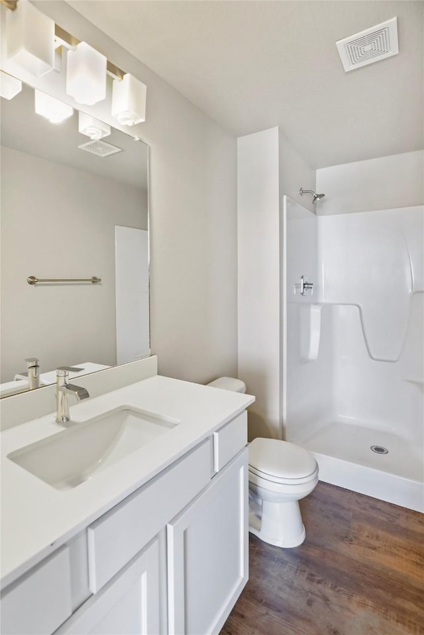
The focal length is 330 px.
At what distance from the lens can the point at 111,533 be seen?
718 mm

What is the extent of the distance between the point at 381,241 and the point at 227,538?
2497 millimetres

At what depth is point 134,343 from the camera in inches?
60.4

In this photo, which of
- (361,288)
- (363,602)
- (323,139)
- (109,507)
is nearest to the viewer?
(109,507)

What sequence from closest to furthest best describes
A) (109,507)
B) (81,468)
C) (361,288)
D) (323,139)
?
(109,507) → (81,468) → (323,139) → (361,288)

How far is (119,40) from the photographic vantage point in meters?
1.42

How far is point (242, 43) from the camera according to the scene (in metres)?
1.46

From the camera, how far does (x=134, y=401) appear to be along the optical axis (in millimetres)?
1283

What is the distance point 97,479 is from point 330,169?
3.09m

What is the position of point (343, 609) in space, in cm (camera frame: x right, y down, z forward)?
(54, 121, 136)

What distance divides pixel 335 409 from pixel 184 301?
1959mm

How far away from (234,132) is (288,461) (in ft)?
6.92

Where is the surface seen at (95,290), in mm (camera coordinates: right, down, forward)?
(-480, -110, 1352)

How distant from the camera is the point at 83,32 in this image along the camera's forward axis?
1.30m

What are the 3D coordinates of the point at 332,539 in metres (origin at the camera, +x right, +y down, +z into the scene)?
(0.64, 1.18, 1.75)

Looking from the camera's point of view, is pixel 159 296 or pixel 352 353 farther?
pixel 352 353

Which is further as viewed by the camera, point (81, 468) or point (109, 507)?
point (81, 468)

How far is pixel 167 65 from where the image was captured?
5.19 feet

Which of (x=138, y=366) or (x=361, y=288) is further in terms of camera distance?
(x=361, y=288)

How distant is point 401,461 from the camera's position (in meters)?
2.31

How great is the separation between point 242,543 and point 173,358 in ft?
2.95

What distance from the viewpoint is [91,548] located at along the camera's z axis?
2.22 feet

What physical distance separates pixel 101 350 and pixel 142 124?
1082 mm
